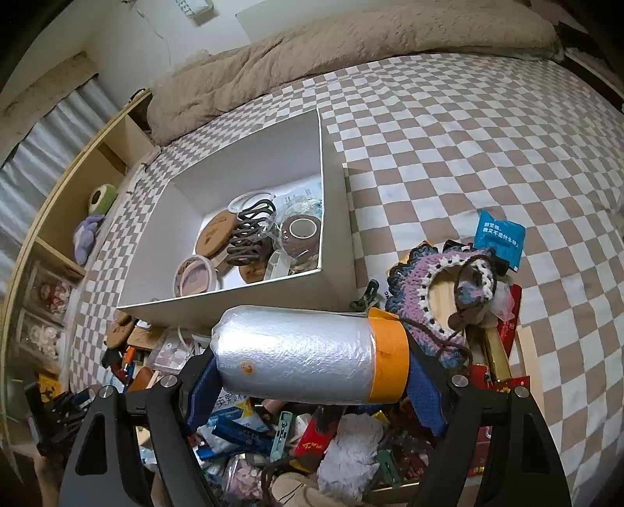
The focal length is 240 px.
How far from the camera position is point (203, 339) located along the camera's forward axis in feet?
0.79

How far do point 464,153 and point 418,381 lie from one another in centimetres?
37.1

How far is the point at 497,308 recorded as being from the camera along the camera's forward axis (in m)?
0.16

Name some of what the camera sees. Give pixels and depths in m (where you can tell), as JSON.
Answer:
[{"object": "long silver wrapped roll", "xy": [296, 353], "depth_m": 0.093}, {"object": "checkered bedsheet", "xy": [468, 156], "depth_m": 0.293}, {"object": "white box", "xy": [332, 241]}]

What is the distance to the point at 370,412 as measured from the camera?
18.0cm

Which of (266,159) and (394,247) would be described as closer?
(394,247)

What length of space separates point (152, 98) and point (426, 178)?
1.22m

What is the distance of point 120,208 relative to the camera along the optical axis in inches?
27.09

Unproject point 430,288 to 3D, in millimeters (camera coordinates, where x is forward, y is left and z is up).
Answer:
(192, -101, -17)

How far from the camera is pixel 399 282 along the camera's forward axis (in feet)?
0.67

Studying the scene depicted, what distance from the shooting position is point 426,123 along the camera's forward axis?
14.22 inches

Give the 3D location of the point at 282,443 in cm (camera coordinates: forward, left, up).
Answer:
(16.7, 2.7, -15.1)

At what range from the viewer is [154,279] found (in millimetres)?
326

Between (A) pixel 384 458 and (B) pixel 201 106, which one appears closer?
(A) pixel 384 458

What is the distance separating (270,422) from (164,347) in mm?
171

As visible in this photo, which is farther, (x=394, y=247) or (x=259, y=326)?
(x=394, y=247)

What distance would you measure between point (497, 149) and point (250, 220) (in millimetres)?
413

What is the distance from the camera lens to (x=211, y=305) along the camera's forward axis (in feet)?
0.67
